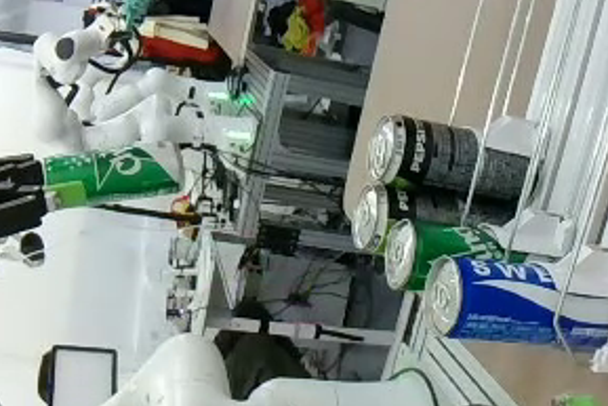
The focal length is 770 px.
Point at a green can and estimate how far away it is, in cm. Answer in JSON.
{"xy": [417, 245], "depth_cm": 53.2}
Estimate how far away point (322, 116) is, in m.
2.969
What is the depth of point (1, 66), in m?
3.716
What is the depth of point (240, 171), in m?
2.685
